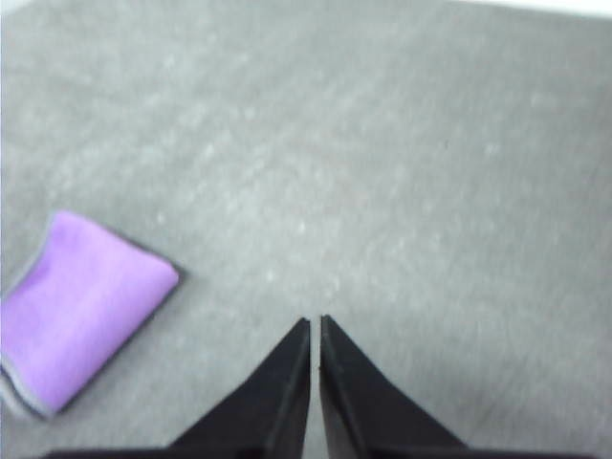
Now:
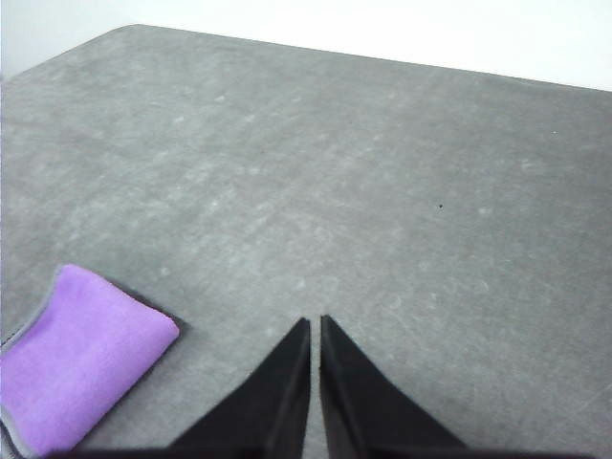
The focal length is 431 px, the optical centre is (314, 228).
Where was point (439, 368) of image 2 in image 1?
[442, 308]
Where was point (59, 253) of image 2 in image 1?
[53, 203]
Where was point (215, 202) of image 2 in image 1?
[210, 147]
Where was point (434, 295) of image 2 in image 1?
[438, 236]
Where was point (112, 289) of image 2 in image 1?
[107, 236]
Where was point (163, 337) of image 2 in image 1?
[162, 283]
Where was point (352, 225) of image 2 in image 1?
[353, 167]
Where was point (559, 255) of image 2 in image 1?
[569, 192]
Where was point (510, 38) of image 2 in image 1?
out of view
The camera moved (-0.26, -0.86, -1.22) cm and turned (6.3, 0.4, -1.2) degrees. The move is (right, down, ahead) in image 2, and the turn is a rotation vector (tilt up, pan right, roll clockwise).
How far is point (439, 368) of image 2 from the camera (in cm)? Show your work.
Same point in image 1: (442, 308)
Lens distortion: small
With the camera's turn undone = (442, 308) rotated by (-6.3, -0.4, 1.2) degrees = (440, 361)
Parallax in y = 361 − 368 = -7 px, too small to triangulate
Depth ≈ 31.0 cm
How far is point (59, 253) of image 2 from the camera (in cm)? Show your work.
Same point in image 1: (53, 203)
Lens distortion: small
With the camera's turn undone = (53, 203) rotated by (-6.3, -0.4, 1.2) degrees = (49, 245)
Parallax in x = 49 − 59 = -10 px
Pixels from centre = 49 − 314 = -265 px
Depth = (focal length × move right − pixels from centre × move ahead) / parallax = (431 × (-0.26) − (-265) × (-1.22)) / (-10) = (-112.06 − 323.3) / (-10) = -435.36 / (-10) = 43.5 cm
